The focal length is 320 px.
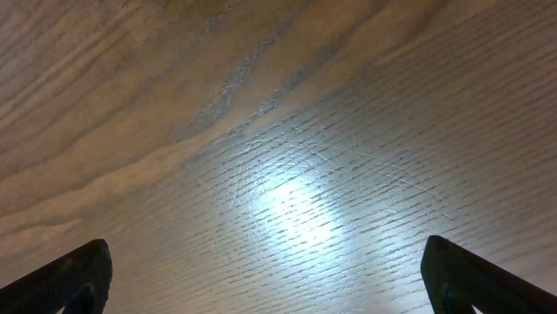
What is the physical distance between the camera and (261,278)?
22.3 cm

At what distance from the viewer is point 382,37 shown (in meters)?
0.153

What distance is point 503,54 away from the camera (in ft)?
0.498

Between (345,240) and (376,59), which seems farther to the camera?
(345,240)

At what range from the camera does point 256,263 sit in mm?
218

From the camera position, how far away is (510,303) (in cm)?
6.4

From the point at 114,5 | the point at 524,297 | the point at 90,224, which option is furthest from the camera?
the point at 90,224

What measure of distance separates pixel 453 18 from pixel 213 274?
0.210 metres

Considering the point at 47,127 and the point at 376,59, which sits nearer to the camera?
the point at 376,59

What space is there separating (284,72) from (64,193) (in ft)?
0.555

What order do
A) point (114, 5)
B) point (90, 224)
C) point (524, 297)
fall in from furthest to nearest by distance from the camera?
point (90, 224) > point (114, 5) > point (524, 297)

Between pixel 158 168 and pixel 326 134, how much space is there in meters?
0.104

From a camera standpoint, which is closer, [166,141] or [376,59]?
[376,59]

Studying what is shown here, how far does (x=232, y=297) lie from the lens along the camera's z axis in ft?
0.767

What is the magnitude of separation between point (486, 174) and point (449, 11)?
8.9 cm

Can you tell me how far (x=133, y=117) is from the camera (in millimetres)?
181

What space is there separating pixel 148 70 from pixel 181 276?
14.7 cm

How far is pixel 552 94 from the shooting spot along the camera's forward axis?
157 millimetres

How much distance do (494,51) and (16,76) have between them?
0.258 meters

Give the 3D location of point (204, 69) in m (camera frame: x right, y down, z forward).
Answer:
(-0.039, -0.046, 0.166)

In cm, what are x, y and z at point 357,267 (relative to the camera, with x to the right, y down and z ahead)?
(5.1, 7.2, 21.1)

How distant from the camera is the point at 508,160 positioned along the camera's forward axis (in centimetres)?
17.3

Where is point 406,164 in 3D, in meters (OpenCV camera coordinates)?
(0.070, 0.004, 0.179)
